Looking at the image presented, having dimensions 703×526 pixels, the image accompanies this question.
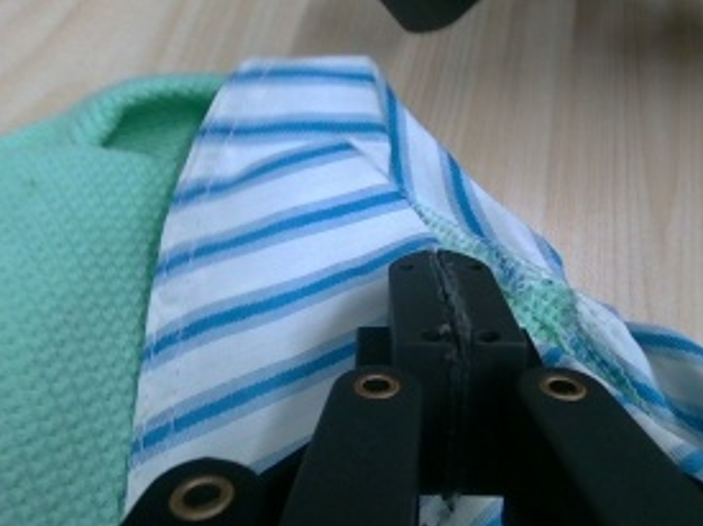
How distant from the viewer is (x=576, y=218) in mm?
161

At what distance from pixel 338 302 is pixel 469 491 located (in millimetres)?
44

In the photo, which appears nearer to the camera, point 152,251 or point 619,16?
point 152,251

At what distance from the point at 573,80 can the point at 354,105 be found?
0.09 metres

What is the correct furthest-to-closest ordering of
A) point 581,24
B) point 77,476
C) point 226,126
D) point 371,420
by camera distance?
point 581,24, point 226,126, point 77,476, point 371,420

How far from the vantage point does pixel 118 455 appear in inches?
3.65

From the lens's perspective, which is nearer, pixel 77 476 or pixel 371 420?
pixel 371 420

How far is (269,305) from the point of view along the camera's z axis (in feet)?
0.35

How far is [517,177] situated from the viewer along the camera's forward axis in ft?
0.54

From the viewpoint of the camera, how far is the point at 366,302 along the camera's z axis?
11.1cm

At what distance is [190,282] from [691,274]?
143 millimetres

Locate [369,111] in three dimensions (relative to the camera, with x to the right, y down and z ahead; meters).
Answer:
(0.005, -0.038, 0.139)

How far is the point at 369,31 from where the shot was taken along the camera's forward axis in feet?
0.59

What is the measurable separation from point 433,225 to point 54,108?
10.1cm

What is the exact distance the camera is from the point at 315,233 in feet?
0.39

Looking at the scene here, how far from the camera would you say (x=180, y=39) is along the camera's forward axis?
16.3cm

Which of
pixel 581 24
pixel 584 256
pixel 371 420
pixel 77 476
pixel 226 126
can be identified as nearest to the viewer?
pixel 371 420

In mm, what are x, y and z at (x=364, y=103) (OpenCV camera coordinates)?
(3, -40, 139)

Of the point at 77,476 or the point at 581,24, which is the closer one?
the point at 77,476

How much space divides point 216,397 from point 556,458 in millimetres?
59

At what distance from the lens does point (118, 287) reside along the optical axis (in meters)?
0.10

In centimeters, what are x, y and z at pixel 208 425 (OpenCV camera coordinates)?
(-2.4, 2.7, 9.4)

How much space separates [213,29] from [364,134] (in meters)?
0.07
